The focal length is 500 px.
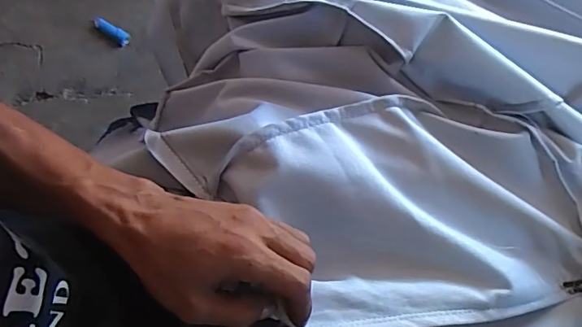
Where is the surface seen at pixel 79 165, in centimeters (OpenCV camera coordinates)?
(-15.8, 0.2, 37.5)

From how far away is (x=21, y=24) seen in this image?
1.37m

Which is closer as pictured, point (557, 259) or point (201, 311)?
point (201, 311)

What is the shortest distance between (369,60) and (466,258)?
0.21 meters

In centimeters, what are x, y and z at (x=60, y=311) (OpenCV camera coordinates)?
(-19.2, 12.3, 42.1)

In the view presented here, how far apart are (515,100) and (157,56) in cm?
107.3

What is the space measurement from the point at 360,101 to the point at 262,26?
133mm

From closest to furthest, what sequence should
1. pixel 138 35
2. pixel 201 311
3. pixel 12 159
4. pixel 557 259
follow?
pixel 201 311
pixel 12 159
pixel 557 259
pixel 138 35

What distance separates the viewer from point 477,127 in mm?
479

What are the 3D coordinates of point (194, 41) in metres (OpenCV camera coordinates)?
(-0.133, -0.169, 0.695)

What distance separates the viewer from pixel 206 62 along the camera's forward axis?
545 mm

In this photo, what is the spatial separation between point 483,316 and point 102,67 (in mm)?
1223

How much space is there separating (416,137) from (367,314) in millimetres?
164

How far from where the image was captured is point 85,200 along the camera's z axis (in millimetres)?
350

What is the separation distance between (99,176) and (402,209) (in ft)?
0.80

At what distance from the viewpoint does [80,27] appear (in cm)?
139.2

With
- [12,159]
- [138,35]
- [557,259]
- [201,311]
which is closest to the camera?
[201,311]

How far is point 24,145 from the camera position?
0.38m

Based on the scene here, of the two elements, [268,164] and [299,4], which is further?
[299,4]

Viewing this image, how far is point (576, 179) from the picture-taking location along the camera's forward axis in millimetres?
466

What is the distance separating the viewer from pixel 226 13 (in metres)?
0.56

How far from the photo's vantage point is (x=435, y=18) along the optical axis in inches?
19.02

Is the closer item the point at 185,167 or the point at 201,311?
the point at 201,311
